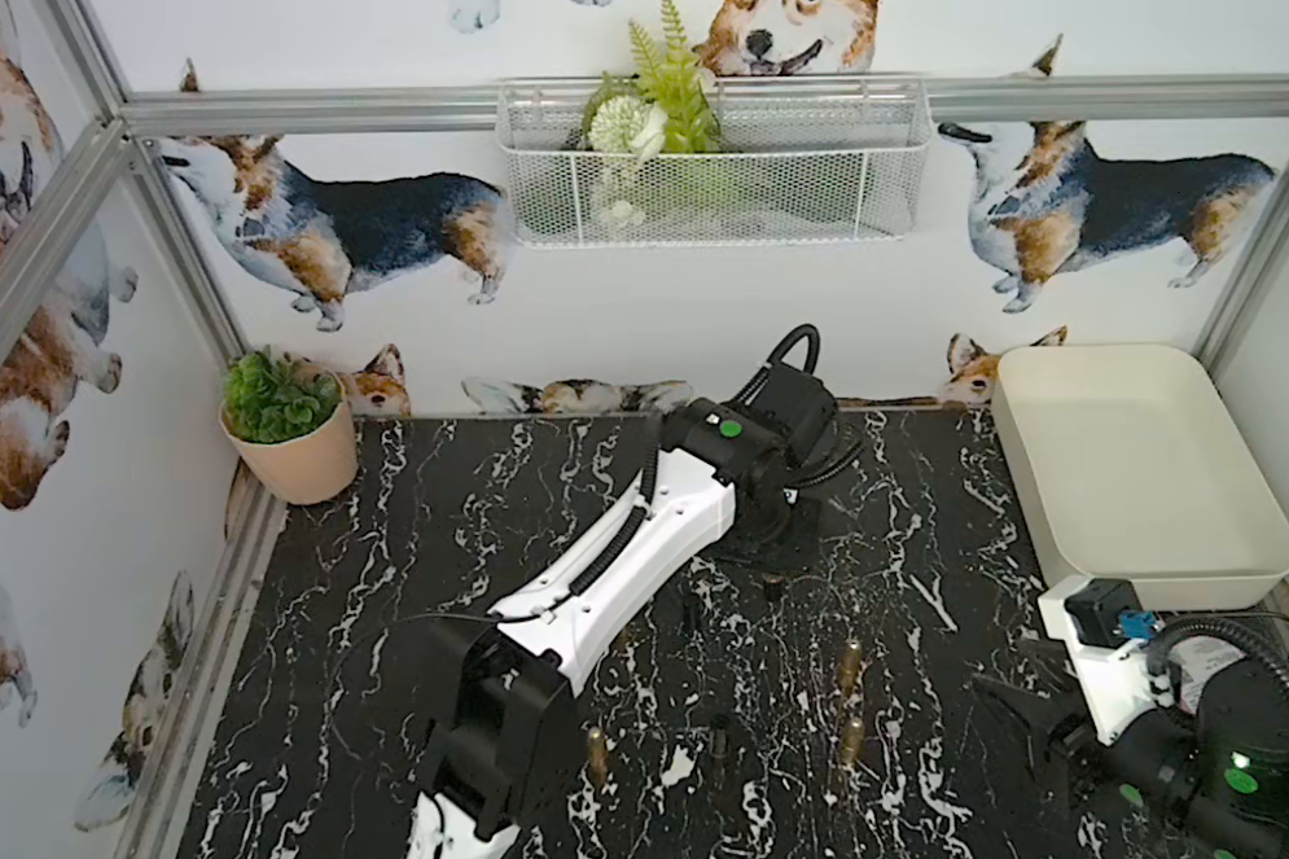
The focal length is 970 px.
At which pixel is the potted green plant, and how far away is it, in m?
(289, 415), 1.055 m
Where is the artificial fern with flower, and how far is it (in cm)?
(658, 109), 83.3 cm
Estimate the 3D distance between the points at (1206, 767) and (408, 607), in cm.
80.9
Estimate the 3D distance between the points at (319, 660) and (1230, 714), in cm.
85.6
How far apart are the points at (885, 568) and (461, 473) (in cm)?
52.0
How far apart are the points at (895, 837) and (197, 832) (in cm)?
64.8
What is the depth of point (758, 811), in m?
0.91
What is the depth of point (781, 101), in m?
0.92
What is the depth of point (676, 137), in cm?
84.7
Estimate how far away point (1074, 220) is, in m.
1.08
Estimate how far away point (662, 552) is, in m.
0.62
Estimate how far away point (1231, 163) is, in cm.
103.1
